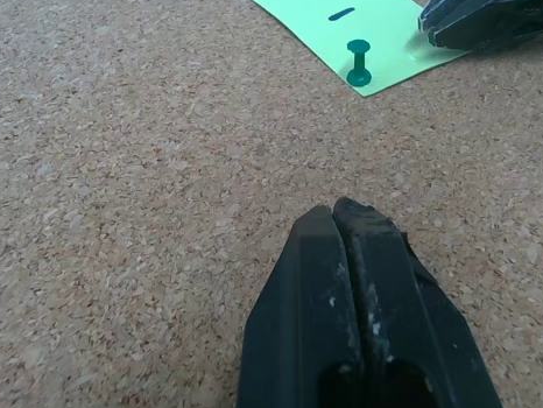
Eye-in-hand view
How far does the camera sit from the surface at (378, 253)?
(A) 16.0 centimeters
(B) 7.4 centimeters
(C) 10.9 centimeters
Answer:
(B) 7.4 centimeters
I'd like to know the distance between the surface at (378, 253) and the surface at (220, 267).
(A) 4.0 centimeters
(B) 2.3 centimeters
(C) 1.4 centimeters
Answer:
(A) 4.0 centimeters
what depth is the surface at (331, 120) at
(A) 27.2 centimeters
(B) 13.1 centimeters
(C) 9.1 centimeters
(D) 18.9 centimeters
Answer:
(B) 13.1 centimeters
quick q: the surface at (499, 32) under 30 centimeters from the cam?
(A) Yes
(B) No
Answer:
(A) Yes
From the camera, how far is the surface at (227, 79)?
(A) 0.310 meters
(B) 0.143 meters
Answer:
(B) 0.143 meters
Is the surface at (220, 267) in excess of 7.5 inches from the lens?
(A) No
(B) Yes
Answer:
(A) No
